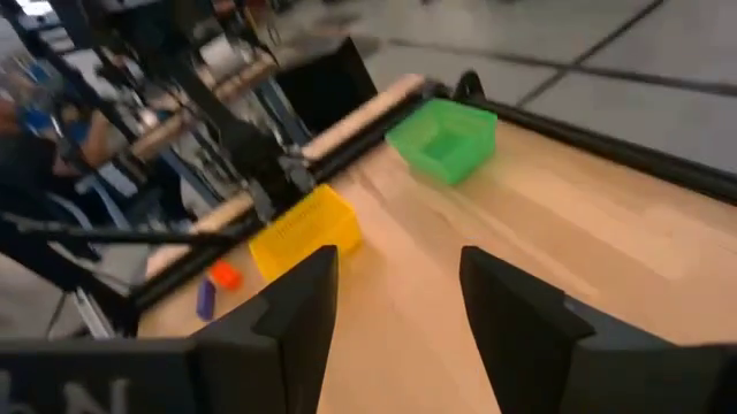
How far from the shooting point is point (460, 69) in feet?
9.173

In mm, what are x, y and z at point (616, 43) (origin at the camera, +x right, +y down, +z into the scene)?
(1441, -934, 2135)

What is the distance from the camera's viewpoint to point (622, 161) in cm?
43.4

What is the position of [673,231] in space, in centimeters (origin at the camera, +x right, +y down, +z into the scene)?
(29.5, 2.6, 35.6)

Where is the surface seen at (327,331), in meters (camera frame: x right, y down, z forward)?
(-0.010, 0.032, 0.094)

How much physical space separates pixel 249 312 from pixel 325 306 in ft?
0.089

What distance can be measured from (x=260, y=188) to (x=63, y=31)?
416mm

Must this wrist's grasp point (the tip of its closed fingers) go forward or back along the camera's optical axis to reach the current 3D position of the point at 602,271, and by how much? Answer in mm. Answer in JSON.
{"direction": "forward", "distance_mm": 249}

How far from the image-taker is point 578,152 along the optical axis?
0.481m

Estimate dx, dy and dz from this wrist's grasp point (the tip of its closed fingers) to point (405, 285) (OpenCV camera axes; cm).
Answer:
(3.6, 8.0, 34.6)

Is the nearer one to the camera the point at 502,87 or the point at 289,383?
the point at 289,383

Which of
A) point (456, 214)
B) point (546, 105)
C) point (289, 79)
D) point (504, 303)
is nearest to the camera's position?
point (504, 303)

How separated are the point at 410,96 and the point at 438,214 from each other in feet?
1.123

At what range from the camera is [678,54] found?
1.833 m

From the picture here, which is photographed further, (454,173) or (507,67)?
(507,67)

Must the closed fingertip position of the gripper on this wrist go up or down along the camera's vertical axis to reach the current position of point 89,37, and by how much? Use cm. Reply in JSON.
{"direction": "up", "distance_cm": 16.6}

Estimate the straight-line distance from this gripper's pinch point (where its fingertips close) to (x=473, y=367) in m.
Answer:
0.289

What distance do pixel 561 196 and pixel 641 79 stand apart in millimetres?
1878

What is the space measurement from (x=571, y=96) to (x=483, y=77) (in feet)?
2.290

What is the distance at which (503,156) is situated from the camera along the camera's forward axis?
540 millimetres

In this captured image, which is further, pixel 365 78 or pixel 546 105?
pixel 365 78

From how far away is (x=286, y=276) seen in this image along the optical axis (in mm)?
85

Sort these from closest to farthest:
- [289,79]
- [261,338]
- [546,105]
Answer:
[261,338], [546,105], [289,79]

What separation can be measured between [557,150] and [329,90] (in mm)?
2340

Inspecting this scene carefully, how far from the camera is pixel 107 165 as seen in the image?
1.790 m

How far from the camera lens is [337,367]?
0.415m

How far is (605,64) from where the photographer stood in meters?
2.040
